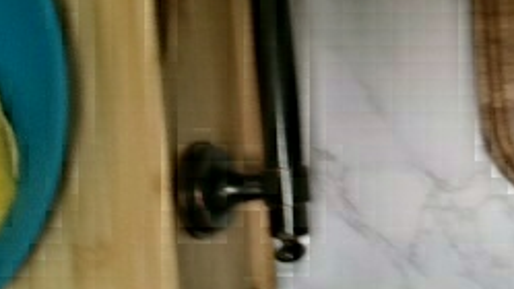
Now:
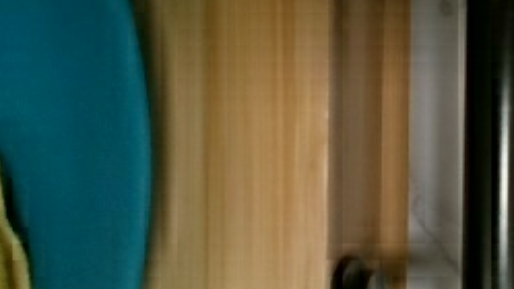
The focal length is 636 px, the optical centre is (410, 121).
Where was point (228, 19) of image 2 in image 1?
[105, 2]
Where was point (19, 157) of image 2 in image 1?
[6, 83]
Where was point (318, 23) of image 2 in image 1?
[149, 0]
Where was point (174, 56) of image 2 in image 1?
[80, 24]
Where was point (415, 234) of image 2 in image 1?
hidden
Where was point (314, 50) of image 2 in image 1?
[148, 13]
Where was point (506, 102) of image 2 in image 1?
[273, 40]
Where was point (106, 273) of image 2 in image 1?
[50, 128]
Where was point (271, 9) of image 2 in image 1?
out of view
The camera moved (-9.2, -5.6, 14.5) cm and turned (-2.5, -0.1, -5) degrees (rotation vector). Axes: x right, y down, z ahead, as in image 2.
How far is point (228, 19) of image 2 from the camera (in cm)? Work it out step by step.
Match in image 1: (105, 2)
Lens distortion: small
With the camera's turn undone = (105, 2) rotated by (2.5, 0.1, 5) degrees = (116, -53)
Parallax in x = 116 − 228 = -112 px
Pixels from centre = 116 − 410 = -294 px
Depth = (focal length × move right − pixels from centre × move ahead) / parallax = (636 × (-9.2) − (-294) × 14.5) / (-112) = (-5851.2 − (-4263)) / (-112) = -1588.2 / (-112) = 14.2 cm
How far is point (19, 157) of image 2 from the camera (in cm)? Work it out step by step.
Match in image 1: (6, 83)
Lens distortion: small
With the camera's turn undone = (6, 83) rotated by (2.5, 0.1, 5) degrees = (12, 20)
Parallax in y = 20 − 157 = -137 px
Pixels from centre = 20 − 121 = -101 px
Depth = (focal length × move down − pixels from centre × move ahead) / parallax = (636 × (-5.6) − (-101) × 14.5) / (-137) = (-3561.6 − (-1464.5)) / (-137) = -2097.1 / (-137) = 15.3 cm
